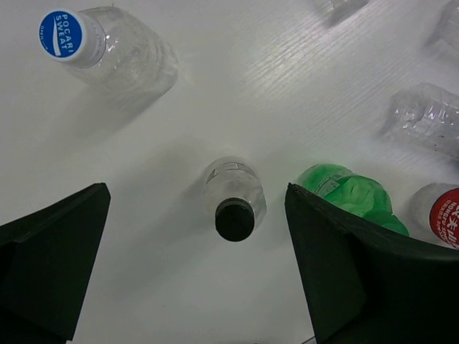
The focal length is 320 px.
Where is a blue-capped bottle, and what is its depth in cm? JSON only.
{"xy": [102, 44], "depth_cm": 18.6}
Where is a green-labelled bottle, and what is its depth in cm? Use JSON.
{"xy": [354, 193], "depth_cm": 27.1}
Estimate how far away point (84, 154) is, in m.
0.395
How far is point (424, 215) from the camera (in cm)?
36.2
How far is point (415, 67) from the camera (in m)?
0.356
